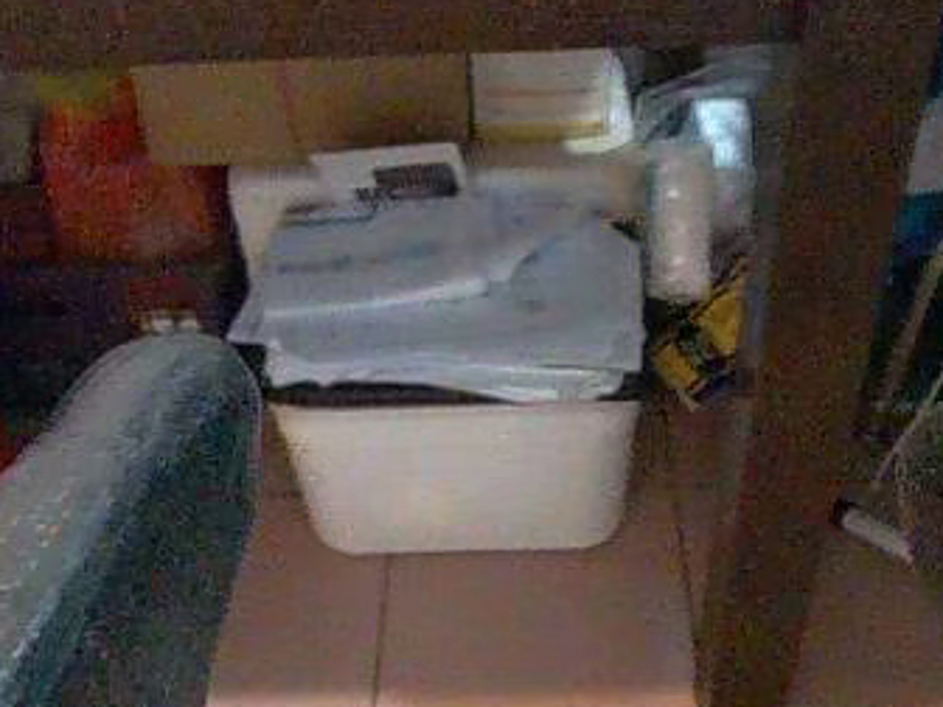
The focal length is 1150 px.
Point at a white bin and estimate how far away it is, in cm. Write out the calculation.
Pixel: (458, 461)
Endpoints: (296, 478), (627, 478)
Size in pixels = 627 - 296 = 331 px
True size ≈ 29.2 cm
Depth = focal length * true size / size in pixels = 1150 * 29.2 / 331 = 101.5 cm
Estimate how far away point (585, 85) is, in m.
1.062
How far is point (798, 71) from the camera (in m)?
0.513
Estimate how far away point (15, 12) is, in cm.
49.4
